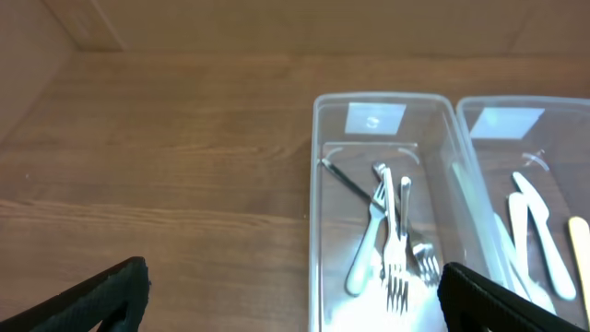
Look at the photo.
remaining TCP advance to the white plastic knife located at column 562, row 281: 18.9cm
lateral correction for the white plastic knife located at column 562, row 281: right
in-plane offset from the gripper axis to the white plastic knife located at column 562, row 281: right: 32.0cm and down: 20.7cm
